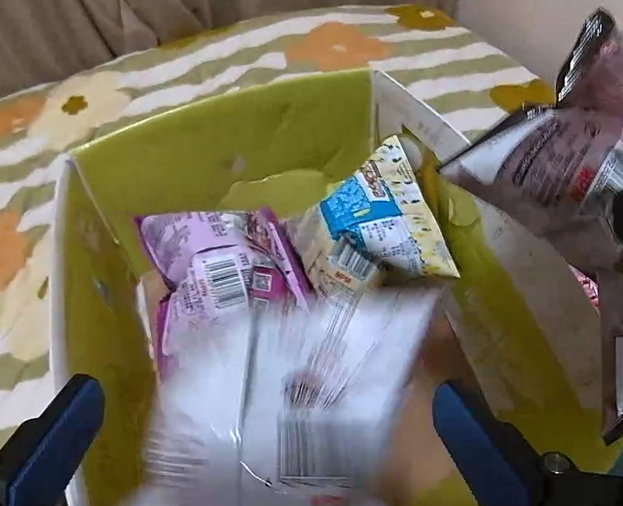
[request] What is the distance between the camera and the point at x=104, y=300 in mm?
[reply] About 218mm.
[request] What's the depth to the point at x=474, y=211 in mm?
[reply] Depth: 234mm.
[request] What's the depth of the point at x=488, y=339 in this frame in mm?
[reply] 246mm or so.
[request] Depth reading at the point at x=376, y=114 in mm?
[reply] Approximately 304mm.
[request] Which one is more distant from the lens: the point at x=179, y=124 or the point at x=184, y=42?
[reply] The point at x=184, y=42, it's more distant.
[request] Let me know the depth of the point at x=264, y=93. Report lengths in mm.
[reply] Looks like 274mm.
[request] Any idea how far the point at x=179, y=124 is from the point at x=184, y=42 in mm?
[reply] It comes to 895mm.
